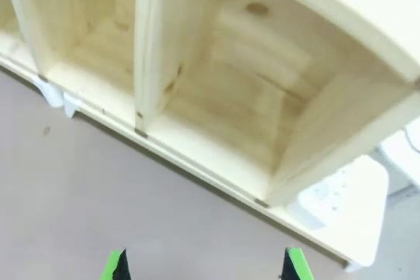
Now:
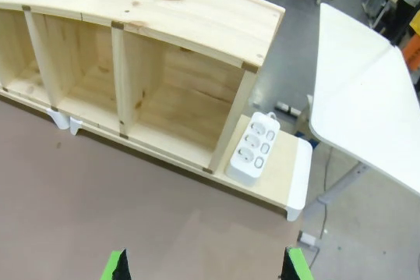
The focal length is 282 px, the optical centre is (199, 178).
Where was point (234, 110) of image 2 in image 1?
[355, 146]
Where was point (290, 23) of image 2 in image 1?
hidden
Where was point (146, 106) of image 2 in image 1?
[180, 90]
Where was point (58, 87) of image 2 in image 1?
[49, 47]
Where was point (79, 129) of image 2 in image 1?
[77, 112]
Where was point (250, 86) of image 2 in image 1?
[408, 121]
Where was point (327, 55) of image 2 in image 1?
hidden
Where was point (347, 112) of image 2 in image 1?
[416, 127]
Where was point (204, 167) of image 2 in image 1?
[257, 198]
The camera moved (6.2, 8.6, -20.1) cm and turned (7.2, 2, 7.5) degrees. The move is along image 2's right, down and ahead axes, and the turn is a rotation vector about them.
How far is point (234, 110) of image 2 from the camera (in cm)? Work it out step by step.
Match in image 1: (355, 146)
Lens distortion: too large to triangulate
Depth ≈ 40.9 cm
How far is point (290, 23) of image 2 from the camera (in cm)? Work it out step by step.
Match in image 1: hidden, so can't triangulate
Depth ≈ 304.7 cm
